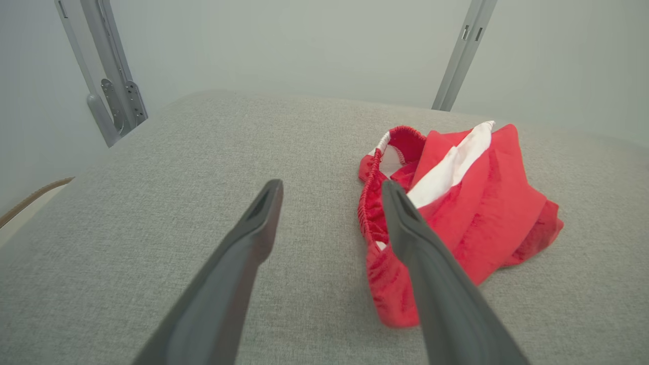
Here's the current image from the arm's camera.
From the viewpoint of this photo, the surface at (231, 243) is 0.075 m away.
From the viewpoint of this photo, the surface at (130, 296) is 0.166 m away.
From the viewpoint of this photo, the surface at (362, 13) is 0.636 m away.
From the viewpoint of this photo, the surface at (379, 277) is 0.137 m away.
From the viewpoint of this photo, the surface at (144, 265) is 0.182 m away.
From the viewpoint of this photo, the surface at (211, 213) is 0.222 m away.
